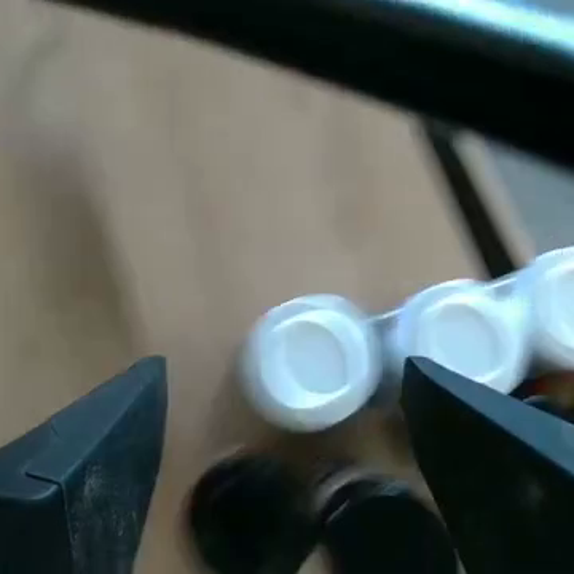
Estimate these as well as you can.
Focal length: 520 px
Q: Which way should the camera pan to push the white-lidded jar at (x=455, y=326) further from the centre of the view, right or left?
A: Left
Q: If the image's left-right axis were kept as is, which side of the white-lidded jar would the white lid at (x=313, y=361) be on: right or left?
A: Left
